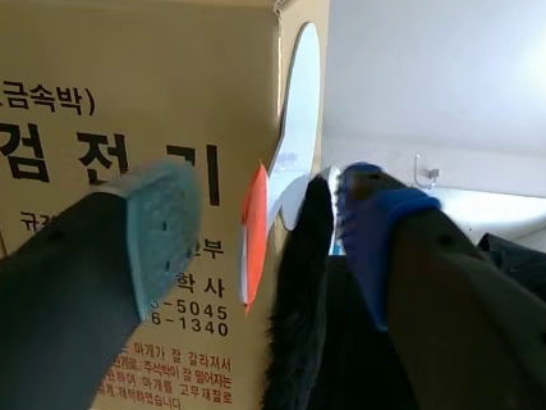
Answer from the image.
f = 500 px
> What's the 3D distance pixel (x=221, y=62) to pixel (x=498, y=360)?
10 cm
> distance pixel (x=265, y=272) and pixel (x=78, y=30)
9 cm
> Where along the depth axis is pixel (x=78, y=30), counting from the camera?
13 cm
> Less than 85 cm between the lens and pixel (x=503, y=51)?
nope
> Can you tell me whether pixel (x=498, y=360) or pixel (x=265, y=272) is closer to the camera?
pixel (x=498, y=360)
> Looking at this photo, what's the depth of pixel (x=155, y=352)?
20 cm
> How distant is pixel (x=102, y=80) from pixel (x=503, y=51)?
179 cm
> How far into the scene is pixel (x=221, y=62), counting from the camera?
13 cm
